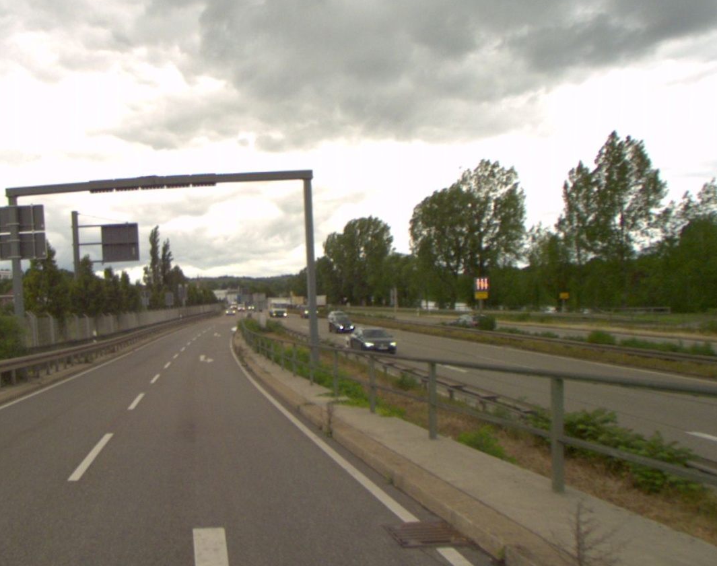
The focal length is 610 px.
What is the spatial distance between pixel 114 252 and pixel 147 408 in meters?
27.6

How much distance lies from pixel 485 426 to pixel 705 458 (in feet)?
13.8

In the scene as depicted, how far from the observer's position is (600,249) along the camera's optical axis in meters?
77.1

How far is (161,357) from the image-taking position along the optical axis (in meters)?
29.5

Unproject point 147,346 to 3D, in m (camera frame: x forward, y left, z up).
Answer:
(39.25, 14.42, -4.17)

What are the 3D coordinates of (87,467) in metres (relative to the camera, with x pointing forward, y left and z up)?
(7.06, 3.46, -2.34)

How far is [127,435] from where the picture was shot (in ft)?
30.4

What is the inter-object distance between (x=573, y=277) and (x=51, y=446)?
86.1 m

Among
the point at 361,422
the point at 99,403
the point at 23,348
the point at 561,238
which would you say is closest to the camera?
the point at 361,422

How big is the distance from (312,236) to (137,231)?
18.8 m

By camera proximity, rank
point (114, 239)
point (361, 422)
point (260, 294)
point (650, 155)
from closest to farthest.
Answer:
point (361, 422)
point (114, 239)
point (260, 294)
point (650, 155)

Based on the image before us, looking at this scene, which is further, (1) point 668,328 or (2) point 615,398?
(1) point 668,328

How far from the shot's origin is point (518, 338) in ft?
134

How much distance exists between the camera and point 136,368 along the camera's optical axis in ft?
77.0

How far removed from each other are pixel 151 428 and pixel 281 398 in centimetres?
432

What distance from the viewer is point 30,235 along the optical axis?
21.0 m

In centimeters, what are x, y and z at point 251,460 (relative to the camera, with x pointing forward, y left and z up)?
(801, 149, -237)

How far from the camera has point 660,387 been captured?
25425 millimetres

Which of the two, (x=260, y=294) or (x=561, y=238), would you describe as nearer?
(x=260, y=294)

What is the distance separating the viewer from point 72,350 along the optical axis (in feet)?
73.1

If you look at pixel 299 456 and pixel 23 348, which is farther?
pixel 23 348

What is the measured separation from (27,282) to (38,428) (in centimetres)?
1700

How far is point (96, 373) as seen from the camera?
21.6 metres
